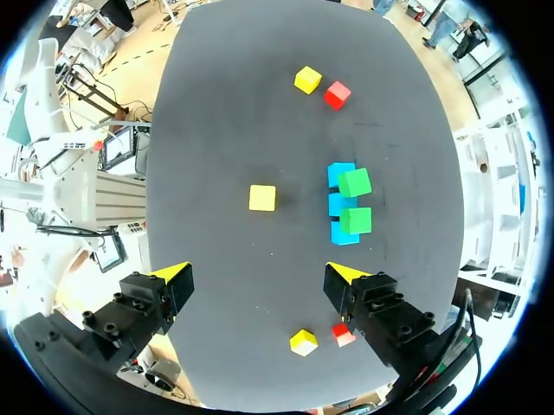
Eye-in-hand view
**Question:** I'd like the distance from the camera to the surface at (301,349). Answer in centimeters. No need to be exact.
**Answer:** 21 centimeters

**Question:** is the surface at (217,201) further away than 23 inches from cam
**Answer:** no

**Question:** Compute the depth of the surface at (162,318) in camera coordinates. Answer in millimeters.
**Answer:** 60 millimeters

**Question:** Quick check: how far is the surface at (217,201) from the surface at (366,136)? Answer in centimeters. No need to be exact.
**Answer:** 25 centimeters

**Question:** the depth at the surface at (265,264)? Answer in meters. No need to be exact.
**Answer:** 0.24 meters

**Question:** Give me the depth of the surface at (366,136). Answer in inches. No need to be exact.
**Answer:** 10 inches

